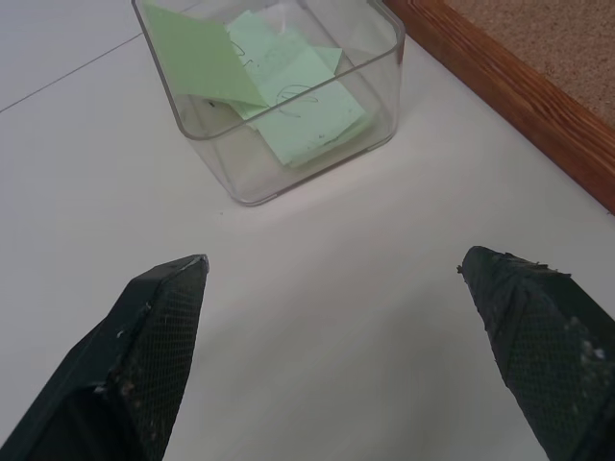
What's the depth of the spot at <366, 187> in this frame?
About 17.6cm.
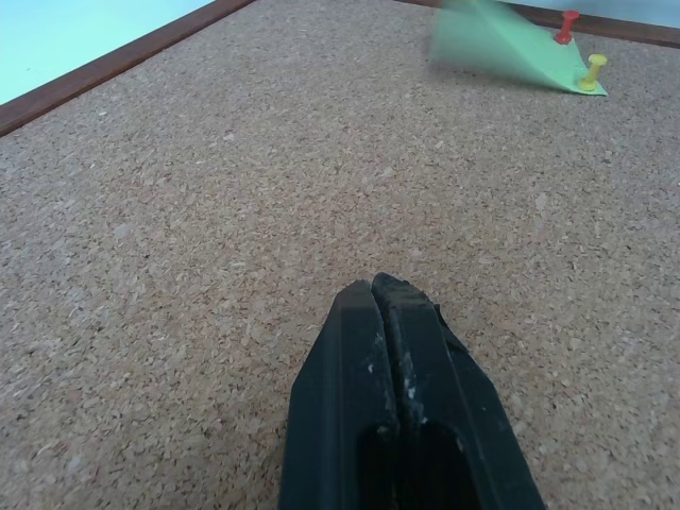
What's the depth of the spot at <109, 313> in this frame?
About 10.8cm.
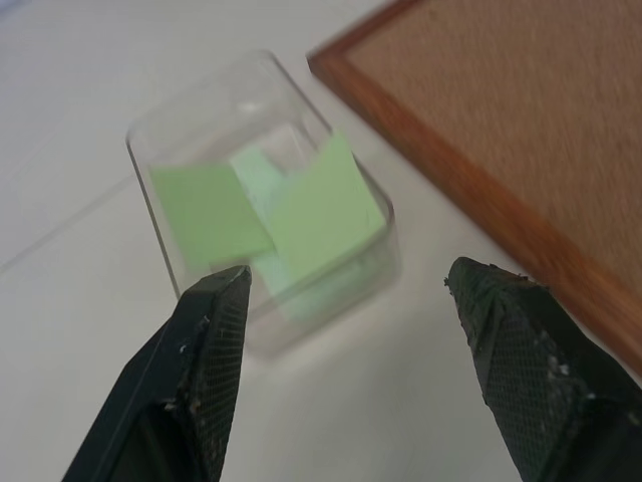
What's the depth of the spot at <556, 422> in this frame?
About 6.0cm.
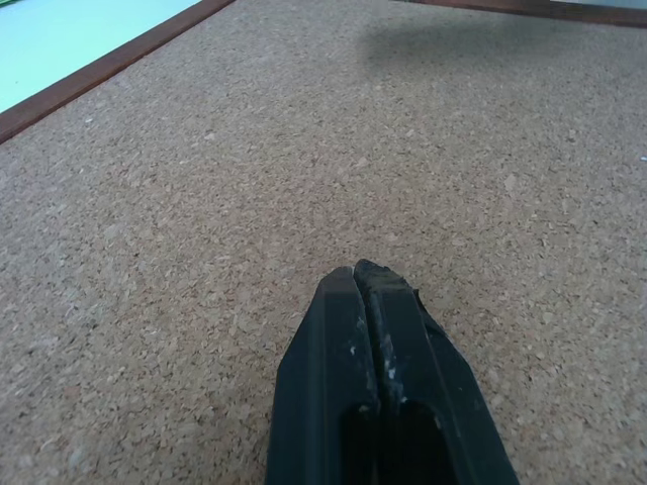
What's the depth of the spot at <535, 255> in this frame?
About 11.2cm.
